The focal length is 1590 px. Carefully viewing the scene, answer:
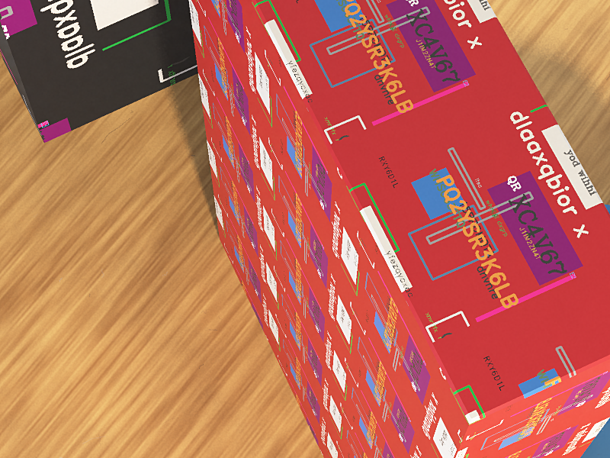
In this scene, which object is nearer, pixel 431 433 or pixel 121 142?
pixel 431 433

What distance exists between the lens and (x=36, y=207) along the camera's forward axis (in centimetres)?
72.1

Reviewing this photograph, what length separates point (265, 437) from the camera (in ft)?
2.243

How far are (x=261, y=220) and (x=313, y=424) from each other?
0.137 meters

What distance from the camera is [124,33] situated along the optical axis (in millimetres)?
678

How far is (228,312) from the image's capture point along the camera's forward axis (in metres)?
0.704

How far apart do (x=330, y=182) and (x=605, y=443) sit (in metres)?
0.266

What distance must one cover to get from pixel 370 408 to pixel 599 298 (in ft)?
0.449

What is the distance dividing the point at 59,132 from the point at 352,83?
351 millimetres

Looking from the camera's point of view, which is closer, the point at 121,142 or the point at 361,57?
the point at 361,57

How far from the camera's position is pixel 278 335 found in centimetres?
65.3

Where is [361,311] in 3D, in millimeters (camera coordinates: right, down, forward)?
(16, 23, 446)

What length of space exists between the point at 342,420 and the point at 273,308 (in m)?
0.074

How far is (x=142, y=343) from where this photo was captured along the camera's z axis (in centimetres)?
69.9

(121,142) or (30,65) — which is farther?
(121,142)

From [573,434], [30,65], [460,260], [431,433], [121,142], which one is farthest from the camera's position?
[121,142]

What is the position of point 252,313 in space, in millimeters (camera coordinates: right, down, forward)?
(-23, 37, 704)

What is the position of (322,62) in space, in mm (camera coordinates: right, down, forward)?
(4, -42, 404)

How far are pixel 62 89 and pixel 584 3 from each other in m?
0.252

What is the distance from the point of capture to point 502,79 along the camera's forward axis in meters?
0.402

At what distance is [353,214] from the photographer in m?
0.400

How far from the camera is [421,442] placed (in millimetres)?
441

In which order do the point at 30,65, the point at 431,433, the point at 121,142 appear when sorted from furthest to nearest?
the point at 121,142, the point at 30,65, the point at 431,433
